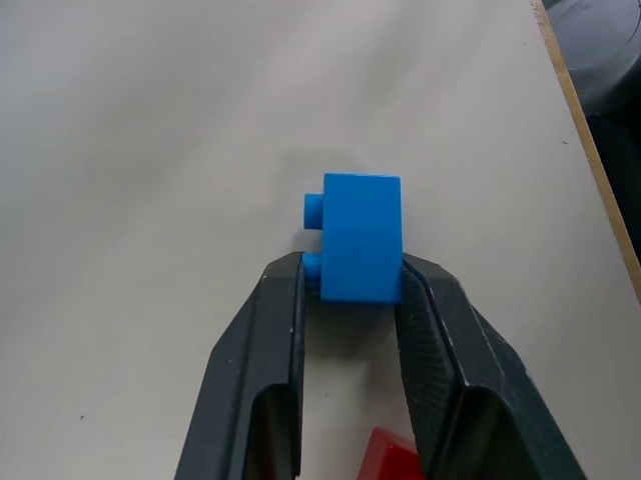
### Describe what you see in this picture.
Two dark gripper fingers grip a blue studded brick above a pale tabletop, with part of a red object visible near the bottom and the table's edge at the right.

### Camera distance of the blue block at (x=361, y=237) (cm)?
8.8 centimeters

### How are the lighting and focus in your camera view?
Soft, slightly dim lighting; mostly clear focus.

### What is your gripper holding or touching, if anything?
My gripper is holding a blue toy brick with studs on one side.

